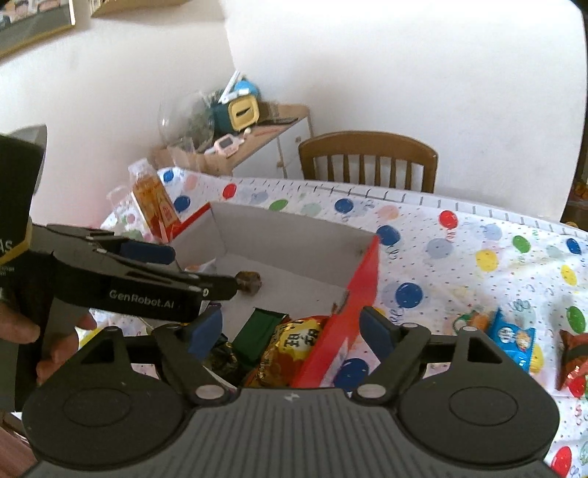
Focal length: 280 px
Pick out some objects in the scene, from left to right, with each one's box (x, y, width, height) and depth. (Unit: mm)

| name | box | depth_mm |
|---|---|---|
| clear plastic container | [107, 186, 26, 49] | 493 |
| orange plastic bottle | [128, 159, 52, 84] | 478 |
| clear plastic container | [158, 91, 57, 62] | 856 |
| red and white box | [169, 202, 210, 186] | 386 |
| yellow square container | [228, 95, 31, 36] | 982 |
| dark green package | [232, 308, 57, 63] | 315 |
| white cabinet | [233, 118, 78, 62] | 969 |
| brown wrapped candy | [235, 271, 27, 24] | 383 |
| brown wrapped candy | [246, 316, 83, 72] | 249 |
| wooden chair | [299, 131, 139, 62] | 757 |
| brown wrapped candy | [468, 311, 23, 21] | 250 |

